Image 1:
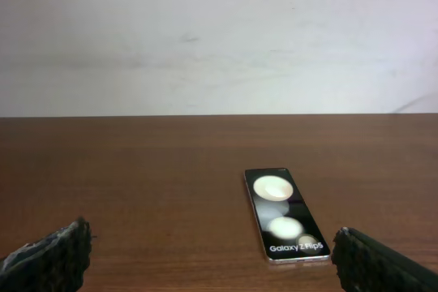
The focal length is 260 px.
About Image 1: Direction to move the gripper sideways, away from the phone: left.
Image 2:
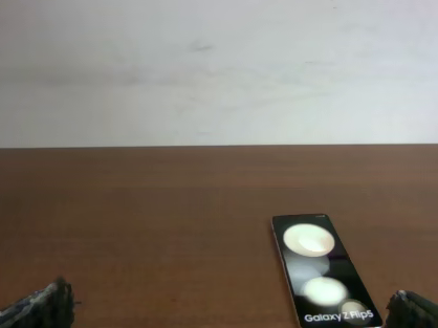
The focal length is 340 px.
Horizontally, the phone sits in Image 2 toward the right.
